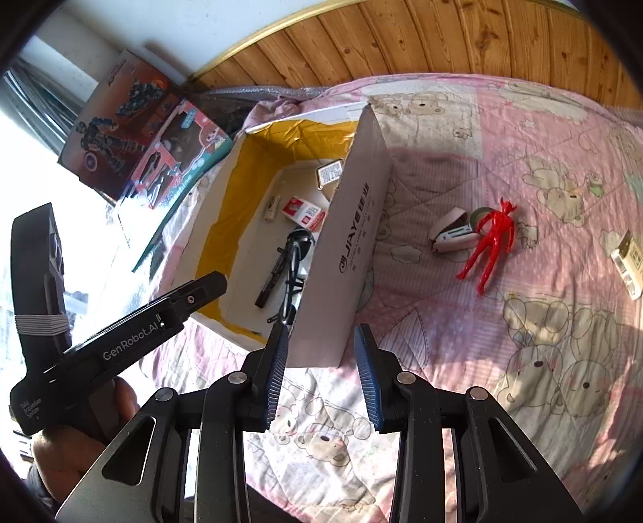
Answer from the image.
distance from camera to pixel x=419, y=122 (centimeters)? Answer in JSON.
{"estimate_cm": 35.6}
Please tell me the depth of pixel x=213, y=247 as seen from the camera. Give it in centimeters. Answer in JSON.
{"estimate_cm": 36.5}
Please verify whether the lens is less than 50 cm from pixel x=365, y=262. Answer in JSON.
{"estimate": true}
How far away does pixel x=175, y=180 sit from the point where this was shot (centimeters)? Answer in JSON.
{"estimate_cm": 56.4}
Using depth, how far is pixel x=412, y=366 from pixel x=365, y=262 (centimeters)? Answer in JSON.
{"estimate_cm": 13.3}
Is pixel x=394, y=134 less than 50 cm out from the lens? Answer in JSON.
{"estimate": true}
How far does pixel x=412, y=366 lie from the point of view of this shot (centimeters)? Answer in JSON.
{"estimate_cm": 24.1}
